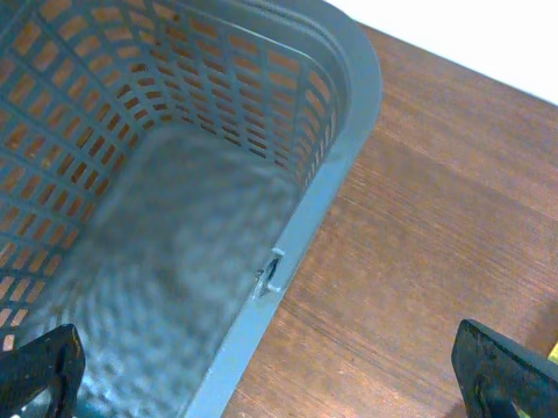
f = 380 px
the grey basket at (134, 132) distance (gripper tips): 44 cm
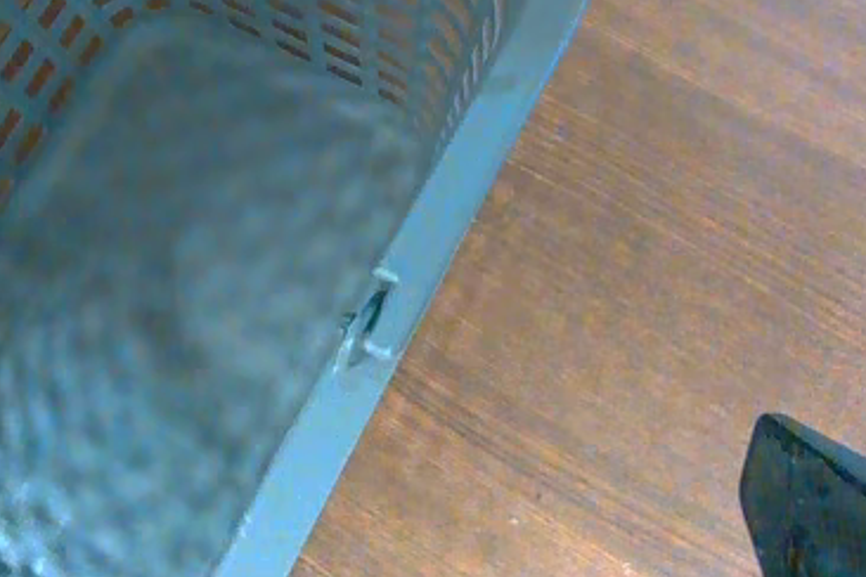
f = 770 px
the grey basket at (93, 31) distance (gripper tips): 44 cm
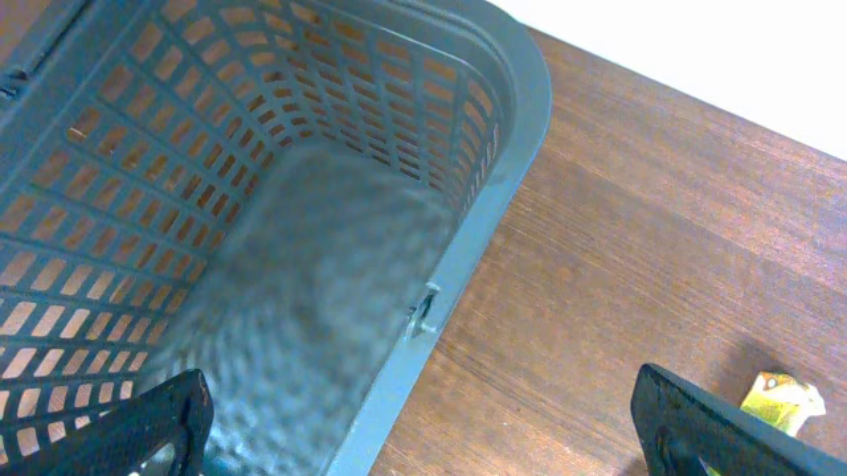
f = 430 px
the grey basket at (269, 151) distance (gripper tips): 44 cm
